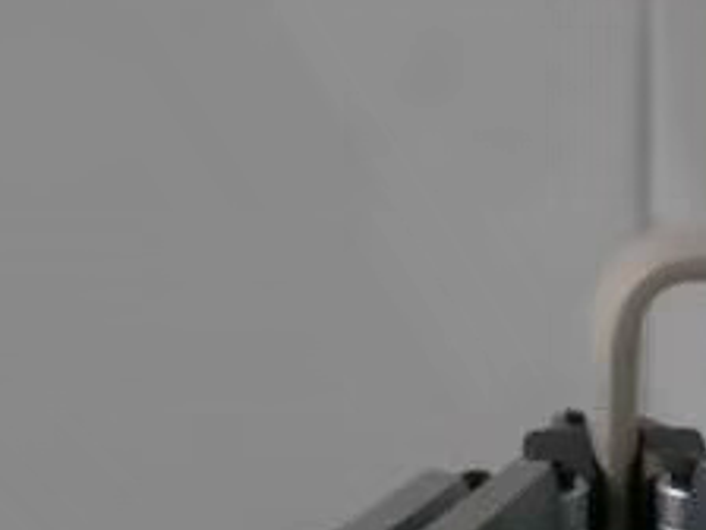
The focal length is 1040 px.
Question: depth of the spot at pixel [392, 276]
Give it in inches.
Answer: 24.7 inches.

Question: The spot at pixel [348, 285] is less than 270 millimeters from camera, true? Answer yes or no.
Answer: No.

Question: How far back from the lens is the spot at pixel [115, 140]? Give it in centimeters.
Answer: 61.8 centimeters.

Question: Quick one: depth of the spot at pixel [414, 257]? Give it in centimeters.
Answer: 62.6 centimeters.

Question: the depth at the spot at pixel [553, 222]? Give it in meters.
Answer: 0.619 meters.

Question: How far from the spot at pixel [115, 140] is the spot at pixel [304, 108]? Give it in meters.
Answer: 0.107 meters.

